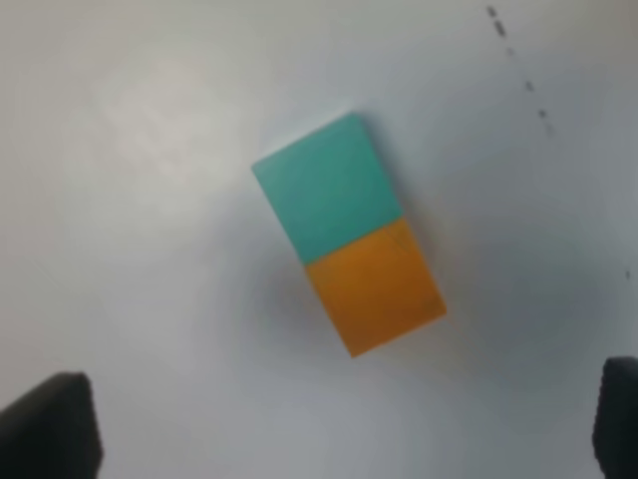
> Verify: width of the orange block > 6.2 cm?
no
